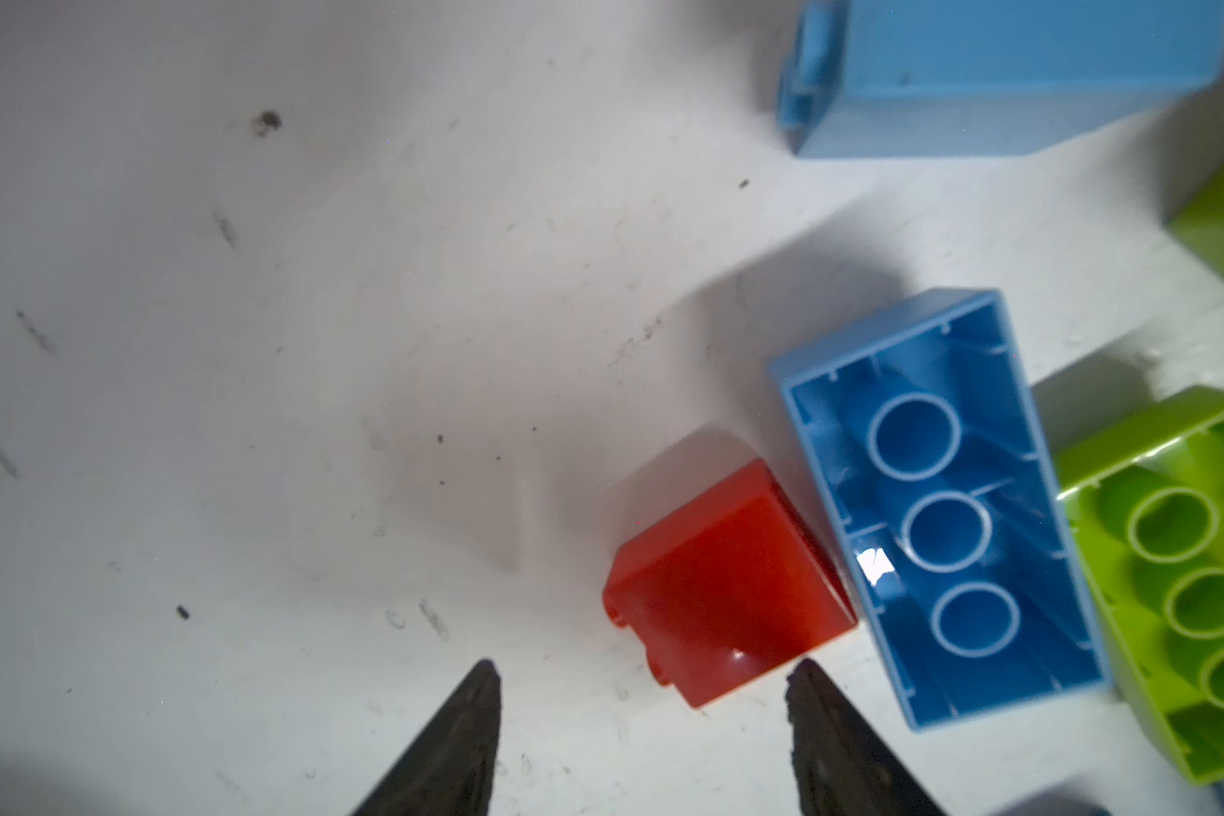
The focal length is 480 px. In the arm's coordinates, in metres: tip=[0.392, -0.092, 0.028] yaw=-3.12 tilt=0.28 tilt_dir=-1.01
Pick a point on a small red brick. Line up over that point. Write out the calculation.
Small red brick: at (731, 584)
Going straight down, the gripper lands at: (642, 664)
Error right in the picture ~ 0.017 m
Error up in the picture ~ 0.019 m
Picture right, in the arm's axes = (cos(yaw), sin(yaw)) = (cos(-3.12), sin(-3.12)) = (-1.000, -0.022)
Picture up, in the arm's axes = (-sin(yaw), cos(yaw)) = (0.022, -1.000)
Move = error right * picture right + error up * picture up = 0.017 * (-1.000, -0.022) + 0.019 * (0.022, -1.000) = (-0.017, -0.019) m
Goal = tip + move = (0.392, -0.092) + (-0.017, -0.019) = (0.375, -0.111) m
Length of the move = sqrt((-0.017)**2 + (-0.019)**2) = 0.025 m
Lined up to begin with (within 0.02 m)? 0.025 >= 0.02, so no
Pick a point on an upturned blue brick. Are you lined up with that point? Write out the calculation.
Upturned blue brick: at (935, 510)
Going straight down, the gripper lands at: (642, 664)
Error right in the picture ~ 0.051 m
Error up in the picture ~ 0.037 m
Picture right, in the arm's axes = (cos(yaw), sin(yaw)) = (cos(-3.12), sin(-3.12)) = (-1.000, -0.022)
Picture up, in the arm's axes = (-sin(yaw), cos(yaw)) = (0.022, -1.000)
Move = error right * picture right + error up * picture up = 0.051 * (-1.000, -0.022) + 0.037 * (0.022, -1.000) = (-0.050, -0.038) m
Goal = tip + move = (0.392, -0.092) + (-0.050, -0.038) = (0.342, -0.130) m
Length of the move = sqrt((-0.050)**2 + (-0.038)**2) = 0.063 m
Lined up (within 0.02 m)? 0.063 >= 0.02, so no
